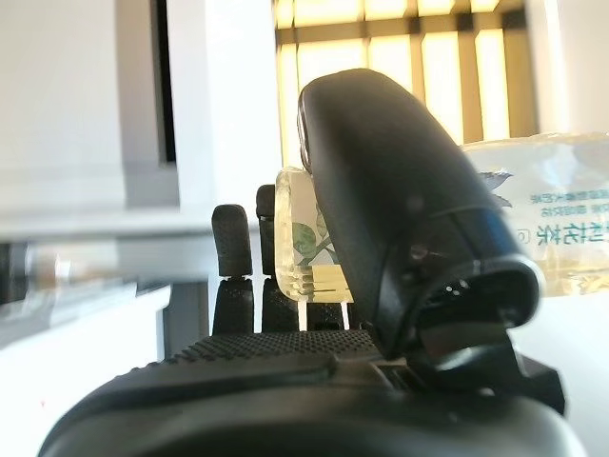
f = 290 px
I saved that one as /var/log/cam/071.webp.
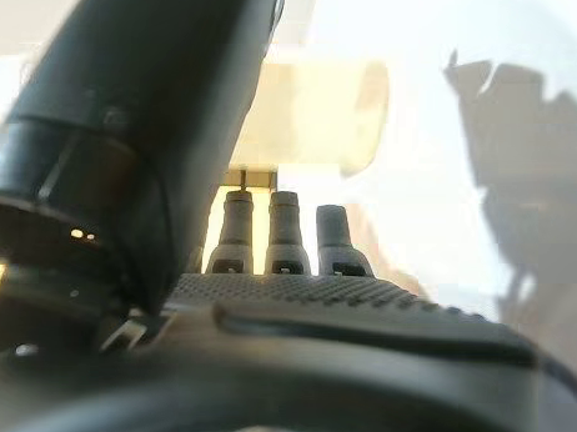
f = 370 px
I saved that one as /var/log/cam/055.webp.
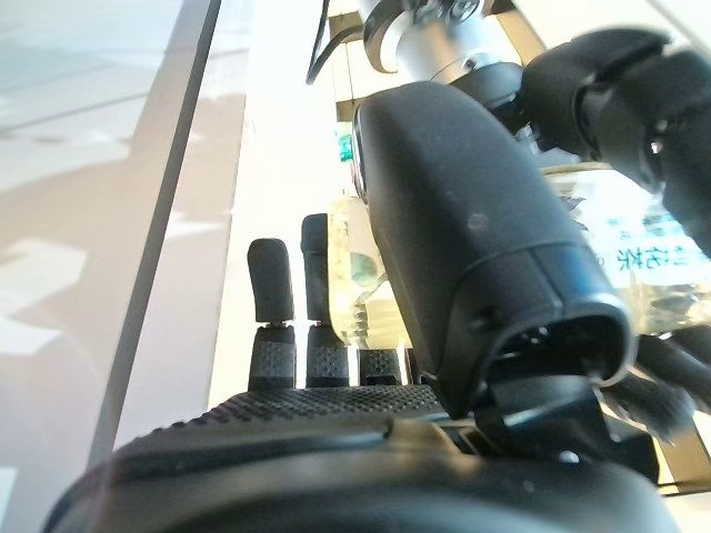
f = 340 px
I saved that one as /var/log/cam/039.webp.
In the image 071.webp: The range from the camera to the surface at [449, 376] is 4.5 centimetres.
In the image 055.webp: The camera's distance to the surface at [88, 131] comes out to 4.6 centimetres.
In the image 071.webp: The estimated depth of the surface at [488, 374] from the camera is 4.5 centimetres.
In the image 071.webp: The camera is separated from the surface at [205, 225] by 30.7 centimetres.
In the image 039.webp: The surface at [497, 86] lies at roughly 16.9 centimetres from the camera.
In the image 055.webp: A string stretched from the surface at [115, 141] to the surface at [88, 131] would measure 0.4 centimetres.
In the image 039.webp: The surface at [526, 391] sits 4.9 centimetres from the camera.
